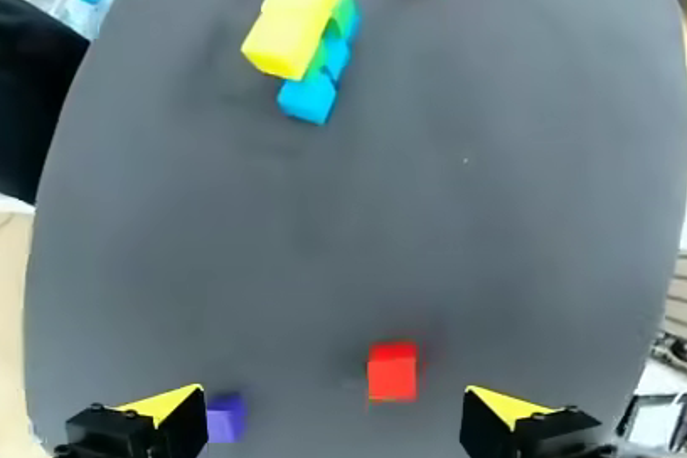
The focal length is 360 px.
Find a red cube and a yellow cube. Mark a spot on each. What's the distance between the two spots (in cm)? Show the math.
Red cube: pixel (391, 362), depth ≈ 22.7 cm
Yellow cube: pixel (283, 39), depth ≈ 17.3 cm
Gap across the image ≈ 20.5 cm
Depth gap = 22.7 - 17.3 = 5.4 cm
Straight-line distance = sqrt(gap across the image^2 + depth gap^2) = sqrt(20.5^2 + 5.4^2) = 21.2 cm
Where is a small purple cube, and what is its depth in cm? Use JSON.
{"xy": [226, 415], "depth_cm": 25.2}
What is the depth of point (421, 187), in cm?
24.8
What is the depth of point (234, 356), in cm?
28.1
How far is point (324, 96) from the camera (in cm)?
24.0
